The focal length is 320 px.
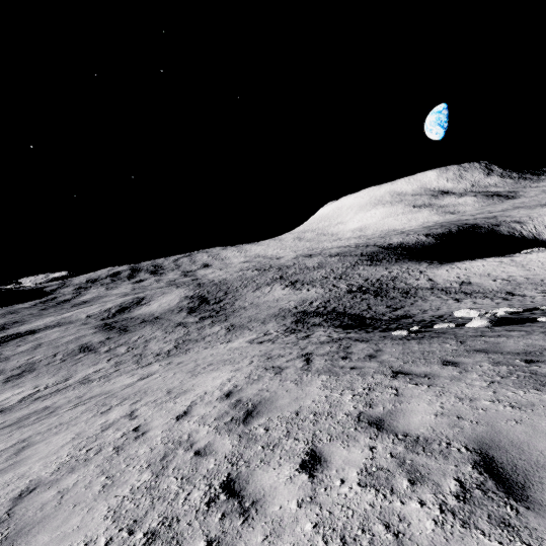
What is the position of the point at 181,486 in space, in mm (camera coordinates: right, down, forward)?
(-1216, 2852, 4190)

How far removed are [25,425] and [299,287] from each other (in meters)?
51.3

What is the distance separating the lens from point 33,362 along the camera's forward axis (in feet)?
116

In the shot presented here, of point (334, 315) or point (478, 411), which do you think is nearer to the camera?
point (478, 411)

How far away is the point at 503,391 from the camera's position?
185 inches

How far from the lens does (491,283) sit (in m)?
38.1

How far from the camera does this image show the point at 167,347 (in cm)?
2973

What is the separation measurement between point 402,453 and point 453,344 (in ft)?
18.6

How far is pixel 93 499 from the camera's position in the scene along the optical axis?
174 inches

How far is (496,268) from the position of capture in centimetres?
4375

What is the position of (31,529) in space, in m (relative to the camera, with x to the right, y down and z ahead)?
(-3.17, 3.38, 4.05)

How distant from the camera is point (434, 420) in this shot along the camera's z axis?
4.27 m

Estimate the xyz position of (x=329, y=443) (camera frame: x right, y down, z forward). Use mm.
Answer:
(764, 2333, 4387)

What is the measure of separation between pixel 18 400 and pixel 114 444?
2016cm

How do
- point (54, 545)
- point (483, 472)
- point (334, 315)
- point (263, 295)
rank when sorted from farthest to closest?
point (263, 295) > point (334, 315) > point (54, 545) > point (483, 472)

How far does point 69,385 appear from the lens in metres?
21.8

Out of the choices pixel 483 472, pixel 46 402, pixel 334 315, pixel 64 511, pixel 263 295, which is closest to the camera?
pixel 483 472

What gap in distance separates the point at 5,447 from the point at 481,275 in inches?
1917

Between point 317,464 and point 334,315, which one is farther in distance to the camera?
point 334,315

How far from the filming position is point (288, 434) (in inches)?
196

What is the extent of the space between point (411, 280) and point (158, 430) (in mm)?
48316

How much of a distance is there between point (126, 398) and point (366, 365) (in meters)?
8.89

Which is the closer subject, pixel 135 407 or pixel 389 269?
pixel 135 407
